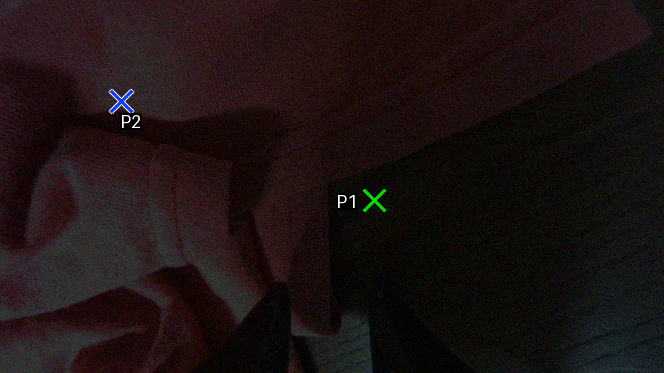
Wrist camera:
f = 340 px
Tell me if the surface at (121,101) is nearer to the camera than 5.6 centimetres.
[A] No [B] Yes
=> [A]
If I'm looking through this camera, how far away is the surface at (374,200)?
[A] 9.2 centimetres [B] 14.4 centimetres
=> [A]
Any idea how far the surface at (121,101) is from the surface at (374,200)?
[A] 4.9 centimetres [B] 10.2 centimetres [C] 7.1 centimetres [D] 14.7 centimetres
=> [C]
